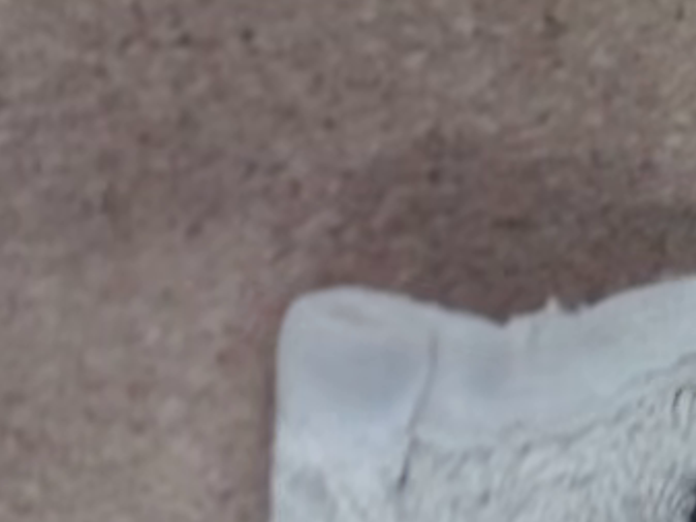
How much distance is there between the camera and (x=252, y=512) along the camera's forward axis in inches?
3.94

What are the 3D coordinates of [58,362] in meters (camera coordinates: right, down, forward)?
(-0.025, 0.009, 0.097)

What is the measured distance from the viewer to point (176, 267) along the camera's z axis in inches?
3.77

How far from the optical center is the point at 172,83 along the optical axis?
0.306ft

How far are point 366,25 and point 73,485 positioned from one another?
0.048m

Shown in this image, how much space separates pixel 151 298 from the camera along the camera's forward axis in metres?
0.096

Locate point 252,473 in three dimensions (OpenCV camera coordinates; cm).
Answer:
(-0.8, 1.9, 9.9)

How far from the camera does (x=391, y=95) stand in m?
0.095

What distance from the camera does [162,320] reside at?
0.097 m

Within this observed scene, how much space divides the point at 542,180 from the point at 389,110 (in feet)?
0.048

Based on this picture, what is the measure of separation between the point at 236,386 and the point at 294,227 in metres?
0.015

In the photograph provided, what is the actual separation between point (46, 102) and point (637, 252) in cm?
5.3

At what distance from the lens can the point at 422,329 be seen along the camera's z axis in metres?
0.096

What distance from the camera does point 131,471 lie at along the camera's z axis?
0.099 meters

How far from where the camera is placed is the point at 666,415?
0.100 metres

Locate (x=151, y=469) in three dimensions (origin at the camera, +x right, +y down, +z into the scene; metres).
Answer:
(-0.017, 0.018, 0.099)

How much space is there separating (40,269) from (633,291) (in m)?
0.052

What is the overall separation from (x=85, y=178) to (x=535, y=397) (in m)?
0.043
